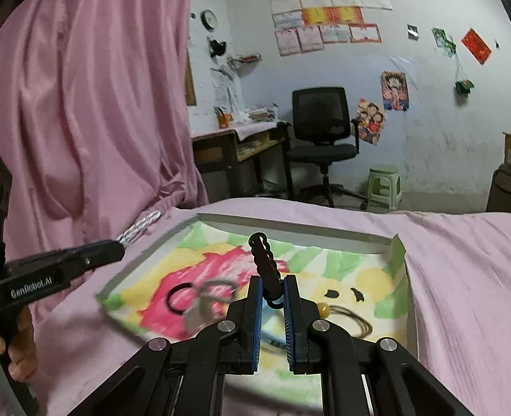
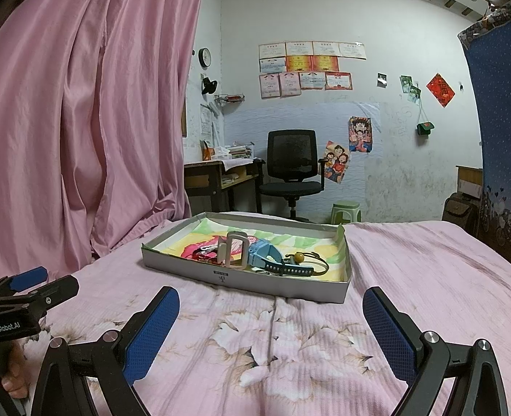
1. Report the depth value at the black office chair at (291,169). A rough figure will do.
The z-distance from the camera to the black office chair at (291,169) is 2.01 m.
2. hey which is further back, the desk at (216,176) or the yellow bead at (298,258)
Checking the desk at (216,176) against the yellow bead at (298,258), the farther from the camera turns out to be the desk.
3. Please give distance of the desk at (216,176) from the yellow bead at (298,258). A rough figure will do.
The desk at (216,176) and the yellow bead at (298,258) sit about 0.89 m from each other.
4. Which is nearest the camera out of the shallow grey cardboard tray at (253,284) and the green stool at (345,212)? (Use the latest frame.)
Of the shallow grey cardboard tray at (253,284) and the green stool at (345,212), the lower depth value goes to the shallow grey cardboard tray.
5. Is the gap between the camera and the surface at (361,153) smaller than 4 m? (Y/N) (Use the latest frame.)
Y.
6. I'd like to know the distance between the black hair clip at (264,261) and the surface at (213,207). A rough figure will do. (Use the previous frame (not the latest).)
Straight-line distance, the black hair clip at (264,261) to the surface at (213,207): 0.46 m.
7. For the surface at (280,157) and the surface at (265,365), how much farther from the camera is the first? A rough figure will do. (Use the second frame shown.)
With the surface at (265,365) set to zero depth, the surface at (280,157) sits at 1.84 m.
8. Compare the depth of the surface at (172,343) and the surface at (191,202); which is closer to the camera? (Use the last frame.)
Of the surface at (172,343) and the surface at (191,202), the lower depth value goes to the surface at (172,343).
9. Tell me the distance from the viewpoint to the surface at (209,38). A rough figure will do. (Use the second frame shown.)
The distance from the camera to the surface at (209,38) comes out to 1.77 m.
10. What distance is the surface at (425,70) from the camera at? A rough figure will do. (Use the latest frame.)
The surface at (425,70) has a depth from the camera of 1.61 m.
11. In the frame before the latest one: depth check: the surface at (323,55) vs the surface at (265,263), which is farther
Between the surface at (323,55) and the surface at (265,263), the object deeper in the scene is the surface at (323,55).
